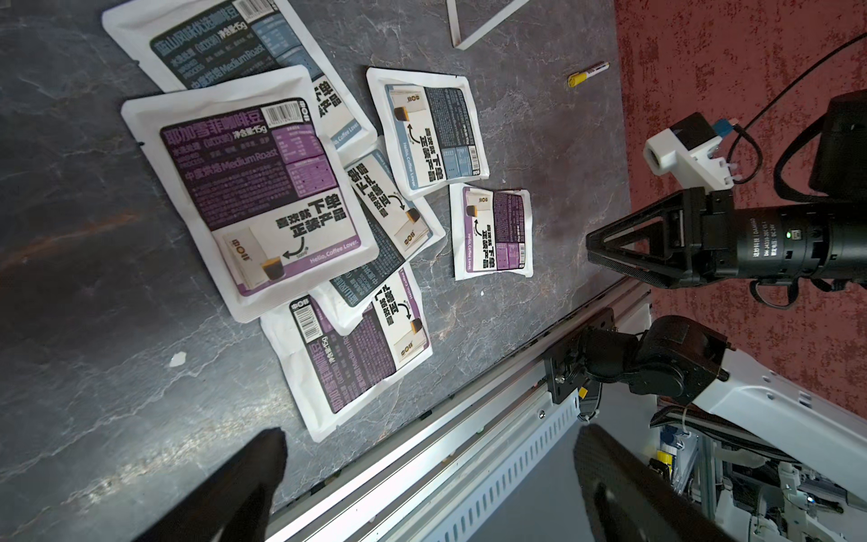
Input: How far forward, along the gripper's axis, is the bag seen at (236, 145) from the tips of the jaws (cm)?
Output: About 12.6 cm
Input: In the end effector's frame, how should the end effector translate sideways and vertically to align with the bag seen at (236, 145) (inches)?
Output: Left 4.4 in, up 2.7 in
